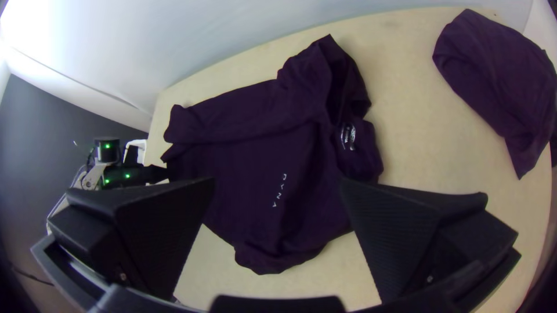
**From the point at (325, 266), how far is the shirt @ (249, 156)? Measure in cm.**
24.7

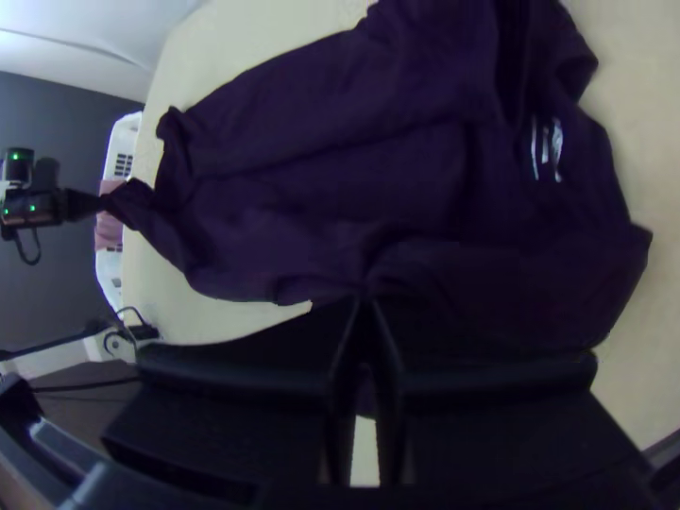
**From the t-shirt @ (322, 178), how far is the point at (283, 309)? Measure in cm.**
13.0

